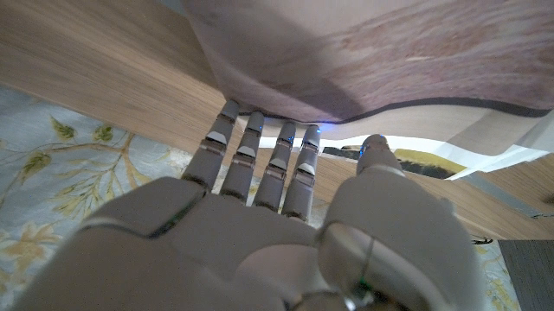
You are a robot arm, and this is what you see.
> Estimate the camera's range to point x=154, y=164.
33.9 centimeters.
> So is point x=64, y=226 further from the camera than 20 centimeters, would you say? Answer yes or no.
Yes.
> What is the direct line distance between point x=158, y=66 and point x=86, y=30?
5.8 centimeters.
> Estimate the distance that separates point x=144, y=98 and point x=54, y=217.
20.7 centimeters.
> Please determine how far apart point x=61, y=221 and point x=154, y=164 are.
13.3 centimeters.
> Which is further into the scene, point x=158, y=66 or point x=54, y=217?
Point x=54, y=217.
